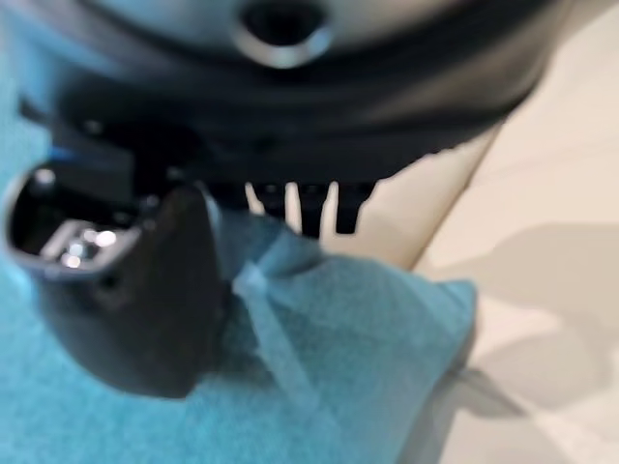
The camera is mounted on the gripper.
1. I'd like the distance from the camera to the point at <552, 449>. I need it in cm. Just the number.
15.0
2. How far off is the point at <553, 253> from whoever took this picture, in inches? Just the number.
8.0
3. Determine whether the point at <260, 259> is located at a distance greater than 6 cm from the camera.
yep
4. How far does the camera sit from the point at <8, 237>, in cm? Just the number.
5.5
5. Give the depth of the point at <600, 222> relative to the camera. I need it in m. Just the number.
0.189
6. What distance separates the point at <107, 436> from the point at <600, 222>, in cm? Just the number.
29.2
